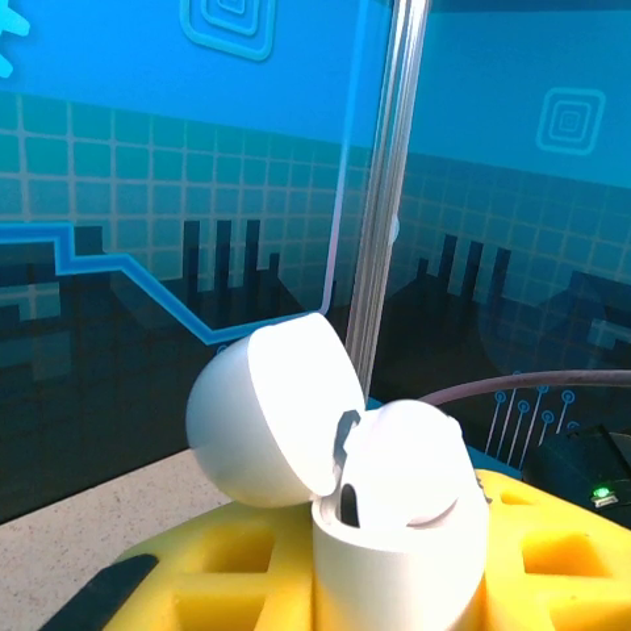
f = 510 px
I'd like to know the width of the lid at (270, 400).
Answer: 1.9 cm
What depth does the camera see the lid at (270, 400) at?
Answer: 5.3 cm
